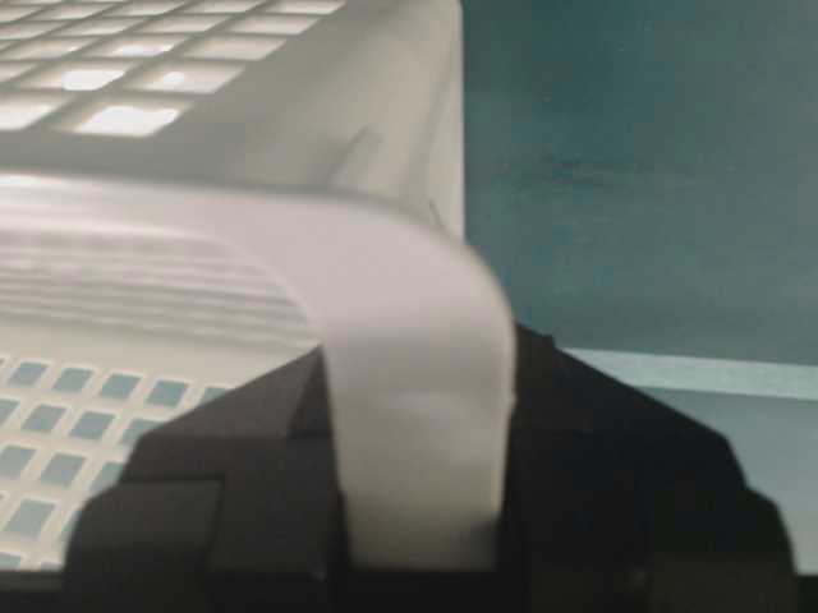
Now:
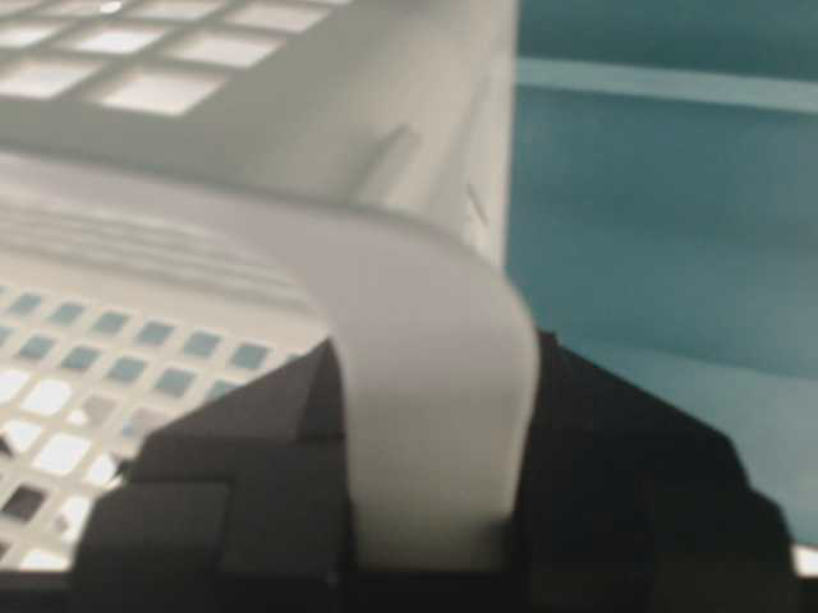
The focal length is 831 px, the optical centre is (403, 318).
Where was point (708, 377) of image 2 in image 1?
out of view
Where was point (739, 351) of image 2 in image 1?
out of view
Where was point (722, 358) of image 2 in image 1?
out of view
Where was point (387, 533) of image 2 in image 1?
moved
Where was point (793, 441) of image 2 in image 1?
out of view
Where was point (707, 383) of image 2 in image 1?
out of view
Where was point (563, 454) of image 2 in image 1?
on the gripper
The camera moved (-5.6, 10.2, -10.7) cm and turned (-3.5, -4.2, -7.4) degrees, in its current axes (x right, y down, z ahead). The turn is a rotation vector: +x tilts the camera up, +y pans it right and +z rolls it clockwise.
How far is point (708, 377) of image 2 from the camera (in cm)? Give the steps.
In image 1: out of view, so can't triangulate
Depth by eye ≈ 43.3 cm
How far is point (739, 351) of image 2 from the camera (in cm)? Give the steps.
In image 1: out of view, so can't triangulate
Depth by eye ≈ 41.6 cm
